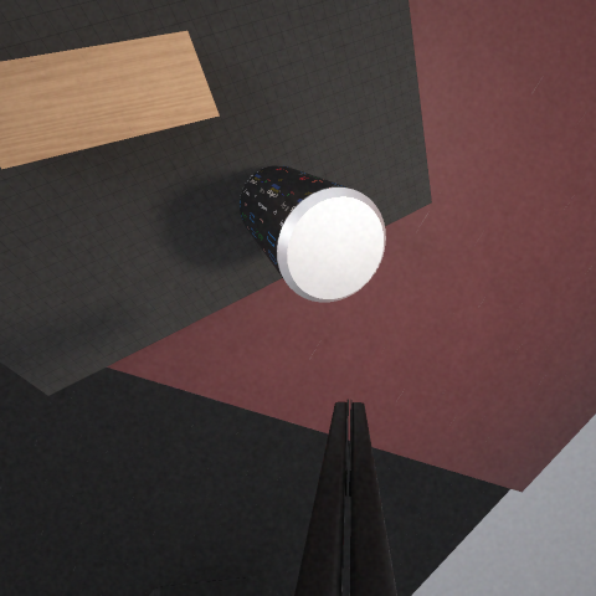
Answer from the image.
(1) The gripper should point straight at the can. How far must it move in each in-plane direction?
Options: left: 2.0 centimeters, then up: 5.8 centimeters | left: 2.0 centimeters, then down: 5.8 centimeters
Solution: left: 2.0 centimeters, then up: 5.8 centimeters
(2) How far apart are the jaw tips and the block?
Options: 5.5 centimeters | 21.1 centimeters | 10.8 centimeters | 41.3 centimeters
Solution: 21.1 centimeters
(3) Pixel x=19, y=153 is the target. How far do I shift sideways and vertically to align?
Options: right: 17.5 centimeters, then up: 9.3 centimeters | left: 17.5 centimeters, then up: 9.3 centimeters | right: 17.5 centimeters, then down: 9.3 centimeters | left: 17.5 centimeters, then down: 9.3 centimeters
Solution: left: 17.5 centimeters, then up: 9.3 centimeters
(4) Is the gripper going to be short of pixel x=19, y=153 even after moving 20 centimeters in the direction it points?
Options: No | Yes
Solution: No
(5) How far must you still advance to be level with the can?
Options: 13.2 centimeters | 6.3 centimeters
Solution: 6.3 centimeters
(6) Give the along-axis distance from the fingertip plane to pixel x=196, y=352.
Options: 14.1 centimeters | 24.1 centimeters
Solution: 14.1 centimeters
